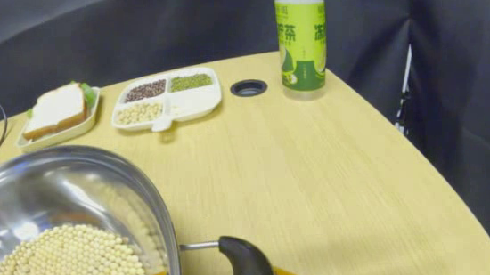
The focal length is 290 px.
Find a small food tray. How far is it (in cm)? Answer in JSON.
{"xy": [183, 104], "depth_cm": 39.1}
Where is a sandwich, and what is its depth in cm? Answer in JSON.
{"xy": [61, 109], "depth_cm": 41.7}
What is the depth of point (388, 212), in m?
0.203
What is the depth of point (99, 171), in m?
0.210
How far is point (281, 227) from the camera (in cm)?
22.0
